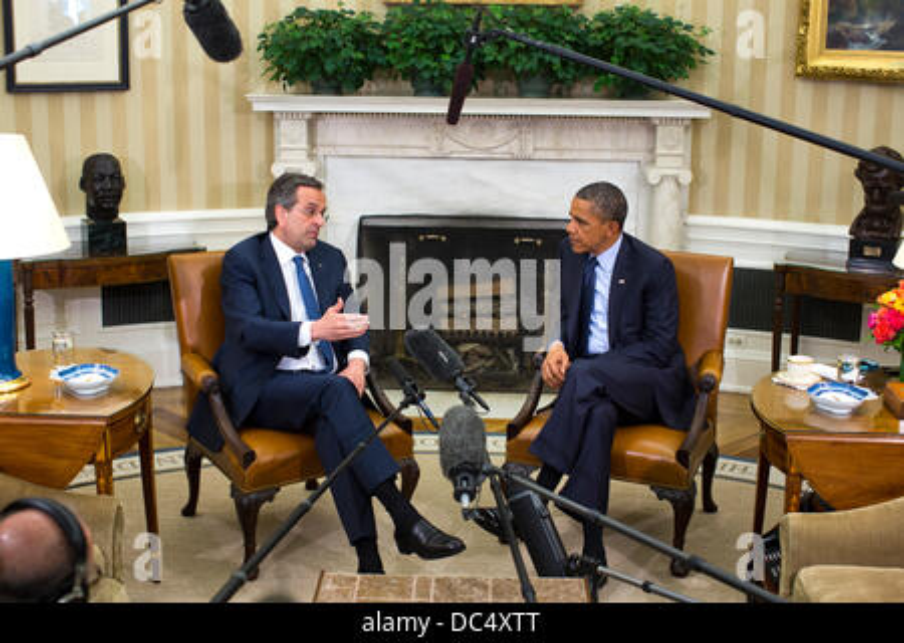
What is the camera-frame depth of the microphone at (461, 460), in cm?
182.9
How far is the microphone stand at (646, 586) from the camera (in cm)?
190.4
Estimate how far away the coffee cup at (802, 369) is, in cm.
428.1
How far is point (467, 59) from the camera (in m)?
2.734
